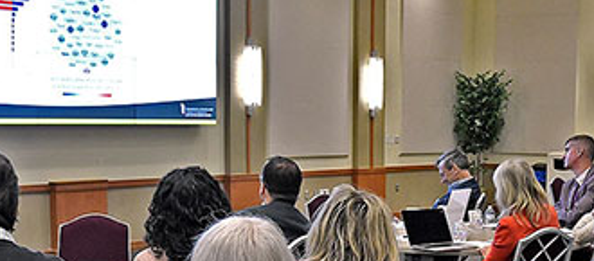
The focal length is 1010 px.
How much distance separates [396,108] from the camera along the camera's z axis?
12.9m

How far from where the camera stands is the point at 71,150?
923cm

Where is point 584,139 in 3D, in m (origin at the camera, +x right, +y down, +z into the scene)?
(2.34, 0.07, 8.12)

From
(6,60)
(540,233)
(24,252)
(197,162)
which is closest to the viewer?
(24,252)

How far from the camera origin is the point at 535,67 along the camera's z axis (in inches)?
538

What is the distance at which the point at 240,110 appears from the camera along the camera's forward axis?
35.2 ft

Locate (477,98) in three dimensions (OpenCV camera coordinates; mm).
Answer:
(2454, -443, 13650)

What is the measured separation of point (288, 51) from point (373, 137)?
1.78m

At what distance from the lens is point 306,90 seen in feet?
37.9

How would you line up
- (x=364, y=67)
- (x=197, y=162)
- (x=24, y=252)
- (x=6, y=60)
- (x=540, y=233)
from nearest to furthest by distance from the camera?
(x=24, y=252) → (x=540, y=233) → (x=6, y=60) → (x=197, y=162) → (x=364, y=67)

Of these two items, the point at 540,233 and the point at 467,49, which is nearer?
the point at 540,233

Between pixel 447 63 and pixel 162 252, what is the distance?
35.1ft

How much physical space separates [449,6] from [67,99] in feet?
20.8

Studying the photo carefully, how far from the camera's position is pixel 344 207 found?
309cm

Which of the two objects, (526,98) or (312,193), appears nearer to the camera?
(312,193)

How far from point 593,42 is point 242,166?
531 cm

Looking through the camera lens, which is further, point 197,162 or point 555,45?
point 555,45

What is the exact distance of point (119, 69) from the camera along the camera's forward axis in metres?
9.37

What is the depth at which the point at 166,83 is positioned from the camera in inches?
387

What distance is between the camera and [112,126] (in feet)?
31.4

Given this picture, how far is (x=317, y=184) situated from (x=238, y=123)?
1.45m

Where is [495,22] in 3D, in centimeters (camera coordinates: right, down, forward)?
(276, -150, 1399)

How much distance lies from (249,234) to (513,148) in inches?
477
